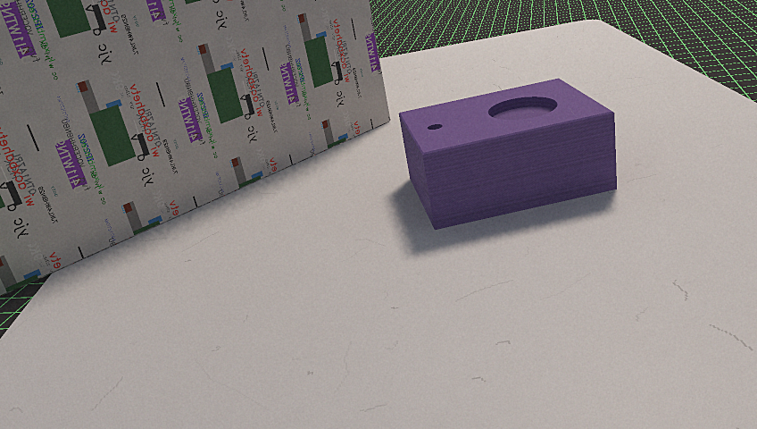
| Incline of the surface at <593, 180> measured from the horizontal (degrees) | 90 |
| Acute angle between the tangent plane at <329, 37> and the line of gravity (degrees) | 0 |
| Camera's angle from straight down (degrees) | 65 |
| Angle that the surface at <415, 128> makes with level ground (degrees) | 1 |
